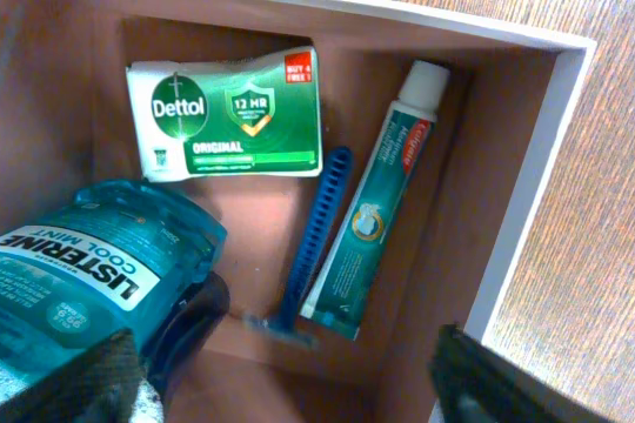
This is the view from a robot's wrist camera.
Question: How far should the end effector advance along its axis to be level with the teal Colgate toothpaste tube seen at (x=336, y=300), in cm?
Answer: 9.7 centimetres

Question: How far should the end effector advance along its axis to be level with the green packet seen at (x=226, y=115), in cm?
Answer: 10.0 centimetres

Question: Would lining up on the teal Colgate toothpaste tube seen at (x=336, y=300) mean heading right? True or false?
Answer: true

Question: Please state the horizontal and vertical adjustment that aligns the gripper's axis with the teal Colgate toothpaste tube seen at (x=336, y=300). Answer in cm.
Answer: 2.7 centimetres to the right and 6.4 centimetres down

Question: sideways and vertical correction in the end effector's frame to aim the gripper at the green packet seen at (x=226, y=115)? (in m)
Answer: 0.027 metres to the left and 0.036 metres up

